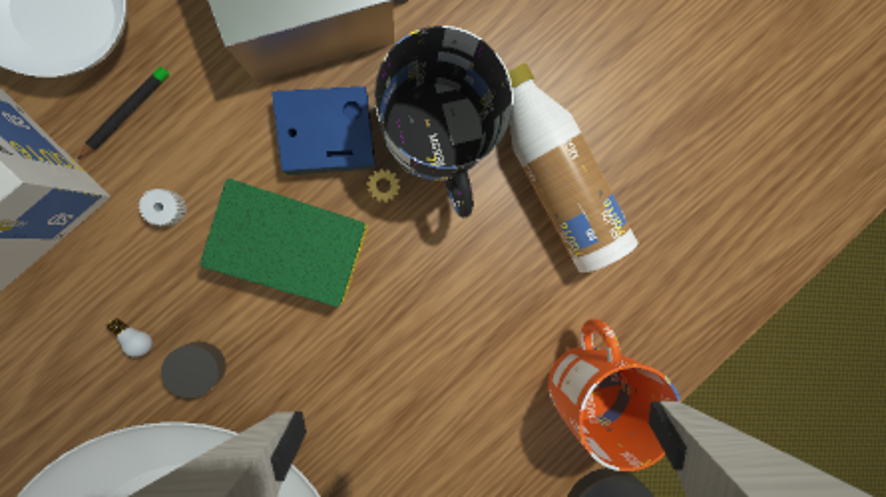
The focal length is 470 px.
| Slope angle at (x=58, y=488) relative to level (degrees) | 32° |
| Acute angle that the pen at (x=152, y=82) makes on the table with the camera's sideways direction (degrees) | 47° |
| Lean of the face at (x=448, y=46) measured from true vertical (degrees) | 1° |
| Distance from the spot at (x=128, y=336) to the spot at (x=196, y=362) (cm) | 5 cm |
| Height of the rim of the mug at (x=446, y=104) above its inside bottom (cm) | 10 cm |
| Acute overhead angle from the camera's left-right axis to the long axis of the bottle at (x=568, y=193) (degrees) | 60° |
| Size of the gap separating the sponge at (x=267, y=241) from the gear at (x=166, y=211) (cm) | 3 cm |
